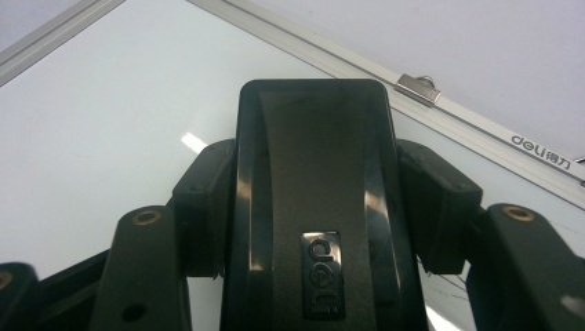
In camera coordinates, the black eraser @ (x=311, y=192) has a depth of 0.081 metres.
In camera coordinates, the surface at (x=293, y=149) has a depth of 0.087 metres.
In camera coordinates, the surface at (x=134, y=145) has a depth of 0.125 metres.
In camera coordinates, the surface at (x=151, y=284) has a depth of 0.049 metres.
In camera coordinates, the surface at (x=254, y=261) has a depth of 0.074 metres.
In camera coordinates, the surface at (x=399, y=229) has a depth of 0.078 metres.
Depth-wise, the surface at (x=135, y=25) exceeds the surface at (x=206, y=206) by 0.088 metres.
